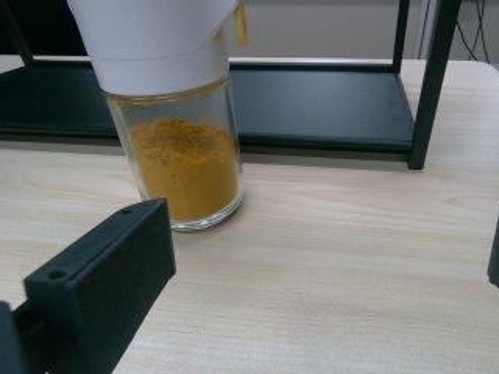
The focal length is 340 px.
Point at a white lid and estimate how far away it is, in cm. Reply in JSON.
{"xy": [153, 39], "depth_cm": 12.7}
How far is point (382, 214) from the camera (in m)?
0.20
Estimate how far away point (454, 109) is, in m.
0.32
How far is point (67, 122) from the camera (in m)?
0.28
